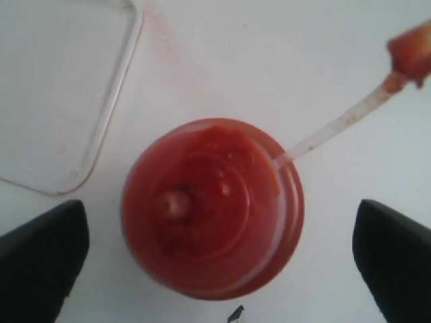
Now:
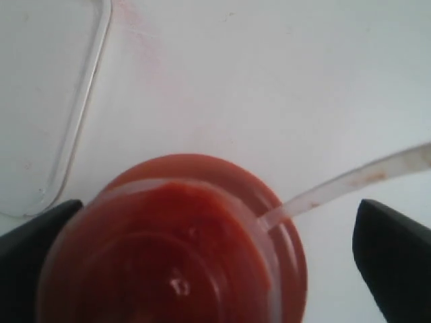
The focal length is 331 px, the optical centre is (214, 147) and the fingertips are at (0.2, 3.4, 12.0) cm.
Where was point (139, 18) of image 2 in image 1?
[166, 26]
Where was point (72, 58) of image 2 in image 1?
[106, 58]
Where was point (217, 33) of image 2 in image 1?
[233, 40]
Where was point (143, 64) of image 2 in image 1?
[168, 65]
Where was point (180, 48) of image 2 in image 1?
[200, 52]
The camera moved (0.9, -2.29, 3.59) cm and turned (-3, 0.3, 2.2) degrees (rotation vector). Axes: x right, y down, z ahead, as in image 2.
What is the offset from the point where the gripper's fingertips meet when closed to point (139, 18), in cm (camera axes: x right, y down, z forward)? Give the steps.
In image 1: (166, 26)
Lens distortion: small
Without the rotation = (166, 26) rotated by (3, -0.3, -2.2) degrees = (158, 8)
Parallax in x = 158 − 139 = 19 px
Pixels from centre = 158 − 214 = -56 px
Depth = (focal length × move right − pixels from centre × move ahead) / parallax = (331 × 0.9 − (-56) × 3.59) / 19 = (297.9 − (-201.04)) / 19 = 498.94 / 19 = 26.3 cm
Right of the camera = (x − centre x) × depth / focal length = (139 − 214) × 26.3 / 331 = -6.0 cm
Down from the camera = (y − centre y) × depth / focal length = (18 − 147) × 26.3 / 331 = -10.2 cm
From the fingertips = (right, down, depth) − fingertips = (-6.0, -10.2, 26.3) − (0.2, 3.4, 12.0) = (-6.2, -13.6, 14.3) cm
Would the fingertips close on that exact spot? no
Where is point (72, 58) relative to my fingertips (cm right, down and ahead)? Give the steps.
In image 1: (106, 58)
Lens distortion: small
Without the rotation = (106, 58) rotated by (3, -0.3, -2.2) degrees = (99, 43)
Parallax in x = 99 − 72 = 27 px
Pixels from centre = 99 − 214 = -115 px
Depth = (focal length × move right − pixels from centre × move ahead) / parallax = (331 × 0.9 − (-115) × 3.59) / 27 = (297.9 − (-412.85)) / 27 = 710.75 / 27 = 26.3 cm
Right of the camera = (x − centre x) × depth / focal length = (72 − 214) × 26.3 / 331 = -11.3 cm
Down from the camera = (y − centre y) × depth / focal length = (58 − 147) × 26.3 / 331 = -7.1 cm
From the fingertips = (right, down, depth) − fingertips = (-11.3, -7.1, 26.3) − (0.2, 3.4, 12.0) = (-11.5, -10.5, 14.3) cm
Would the fingertips close on that exact spot? no
